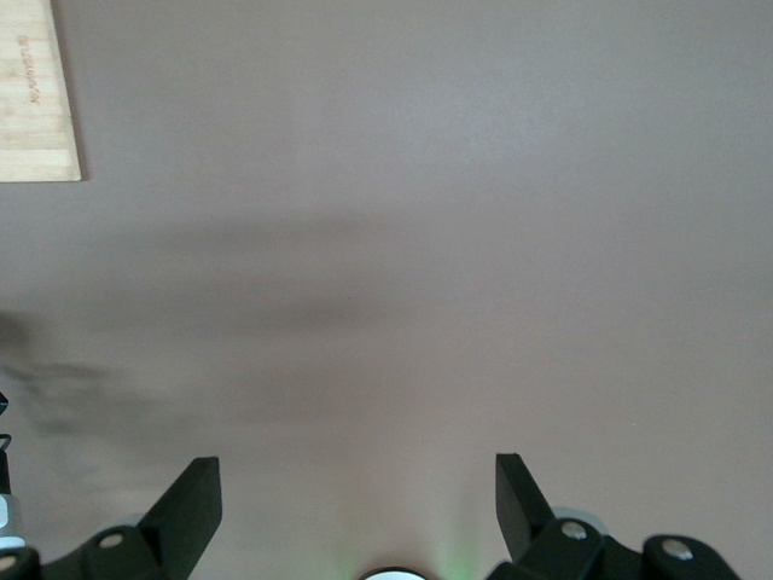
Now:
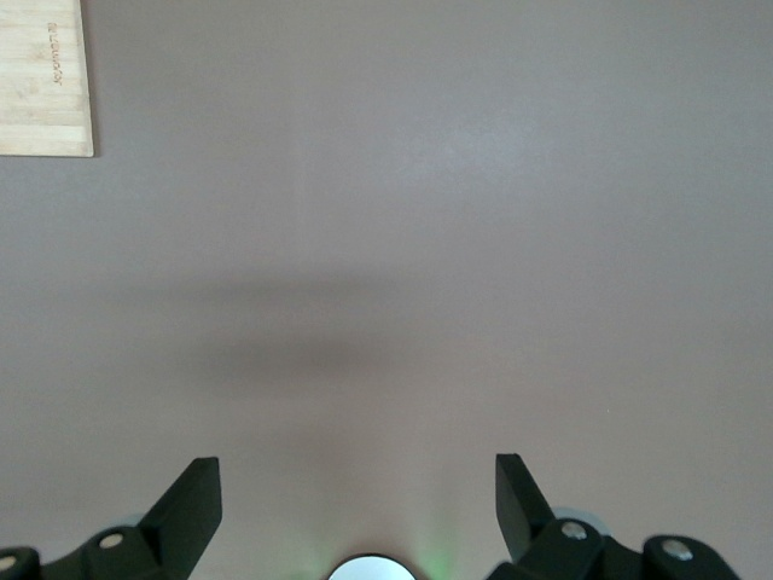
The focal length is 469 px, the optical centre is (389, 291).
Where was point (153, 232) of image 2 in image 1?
[152, 258]
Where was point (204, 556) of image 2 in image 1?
[225, 574]
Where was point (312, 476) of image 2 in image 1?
[330, 496]
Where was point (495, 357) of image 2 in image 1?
[516, 374]
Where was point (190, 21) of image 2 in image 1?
[175, 27]
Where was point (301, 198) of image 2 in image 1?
[307, 218]
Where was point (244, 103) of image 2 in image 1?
[240, 117]
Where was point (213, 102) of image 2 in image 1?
[206, 116]
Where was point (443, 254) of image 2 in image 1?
[460, 271]
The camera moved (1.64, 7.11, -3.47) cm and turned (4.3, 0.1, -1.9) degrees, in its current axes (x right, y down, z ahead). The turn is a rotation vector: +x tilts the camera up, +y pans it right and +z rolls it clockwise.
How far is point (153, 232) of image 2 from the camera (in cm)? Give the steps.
Same point in image 1: (152, 258)
Lens distortion: small
With the camera's turn undone = (152, 258) rotated by (-4.3, -0.1, 1.9) degrees = (152, 285)
Parallax in y = 285 - 232 = 53 px
Pixels from centre = 285 - 291 = -6 px
Depth = (focal length · move down - pixels from centre · move ahead) / parallax = (469 · 7.11 - (-6) · (-3.47)) / 53 = (3334.59 - 20.82) / 53 = 3313.77 / 53 = 62.5 cm
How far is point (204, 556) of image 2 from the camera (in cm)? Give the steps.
Same point in image 1: (225, 574)
Lens distortion: small
With the camera's turn undone = (225, 574) rotated by (-4.3, -0.1, 1.9) degrees = (205, 619)
Parallax in y = 619 - 556 = 63 px
Pixels from centre = 619 - 291 = 328 px
Depth = (focal length · move down - pixels from centre · move ahead) / parallax = (469 · 7.11 - 328 · (-3.47)) / 63 = (3334.59 - (-1138.16)) / 63 = 4472.75 / 63 = 71.0 cm
